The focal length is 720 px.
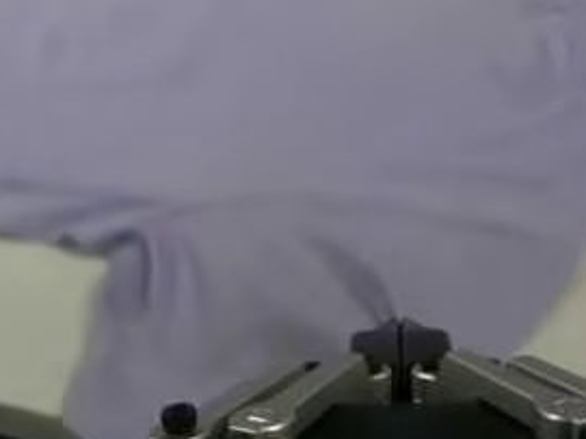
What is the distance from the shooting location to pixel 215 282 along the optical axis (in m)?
0.32

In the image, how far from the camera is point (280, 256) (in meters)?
0.33

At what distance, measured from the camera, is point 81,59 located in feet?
1.53

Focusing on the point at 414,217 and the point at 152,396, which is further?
the point at 414,217

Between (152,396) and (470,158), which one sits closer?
(152,396)

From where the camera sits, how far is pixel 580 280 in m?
0.30

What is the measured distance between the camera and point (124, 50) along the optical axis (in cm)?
47.2

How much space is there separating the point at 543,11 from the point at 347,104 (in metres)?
0.17

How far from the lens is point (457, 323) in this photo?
0.29m

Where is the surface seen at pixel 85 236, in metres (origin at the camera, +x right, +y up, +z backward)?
(-0.091, -0.008, -0.344)

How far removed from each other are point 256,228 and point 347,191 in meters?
0.05

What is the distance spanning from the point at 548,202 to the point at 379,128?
0.10 metres

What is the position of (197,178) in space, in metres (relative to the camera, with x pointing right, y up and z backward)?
(-0.046, 0.020, -0.373)

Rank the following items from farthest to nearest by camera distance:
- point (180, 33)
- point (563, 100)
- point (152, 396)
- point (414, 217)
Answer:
point (180, 33) > point (563, 100) > point (414, 217) > point (152, 396)

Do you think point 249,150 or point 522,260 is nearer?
point 522,260

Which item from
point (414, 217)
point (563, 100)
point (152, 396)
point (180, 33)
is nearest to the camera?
point (152, 396)

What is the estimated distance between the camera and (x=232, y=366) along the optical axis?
28.7 centimetres

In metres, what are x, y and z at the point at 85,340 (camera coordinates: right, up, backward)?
(-0.081, -0.049, -0.304)

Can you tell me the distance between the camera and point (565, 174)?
0.35 m

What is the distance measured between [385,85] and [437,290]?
160mm

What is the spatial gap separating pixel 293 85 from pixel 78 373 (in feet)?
0.68

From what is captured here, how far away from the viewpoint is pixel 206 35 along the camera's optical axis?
47.5 centimetres

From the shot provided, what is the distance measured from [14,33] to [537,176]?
0.35m
